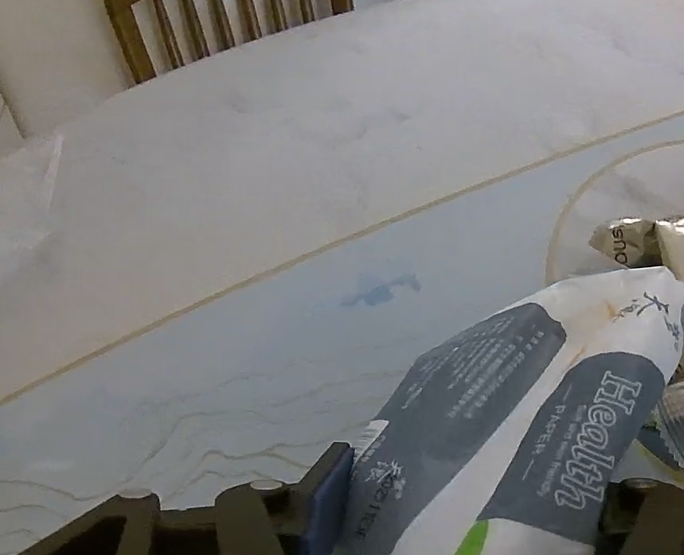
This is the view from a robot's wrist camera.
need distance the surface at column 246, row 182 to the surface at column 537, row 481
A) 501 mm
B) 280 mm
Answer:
B
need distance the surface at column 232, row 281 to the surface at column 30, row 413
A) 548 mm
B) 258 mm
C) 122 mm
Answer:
C
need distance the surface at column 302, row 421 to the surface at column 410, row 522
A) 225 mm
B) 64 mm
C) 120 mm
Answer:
C
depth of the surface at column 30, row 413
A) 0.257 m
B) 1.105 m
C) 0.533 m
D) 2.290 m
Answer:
A
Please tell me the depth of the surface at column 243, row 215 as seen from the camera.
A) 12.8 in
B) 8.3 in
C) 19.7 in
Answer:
A
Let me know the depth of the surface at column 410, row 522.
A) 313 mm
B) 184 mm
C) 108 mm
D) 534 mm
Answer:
C
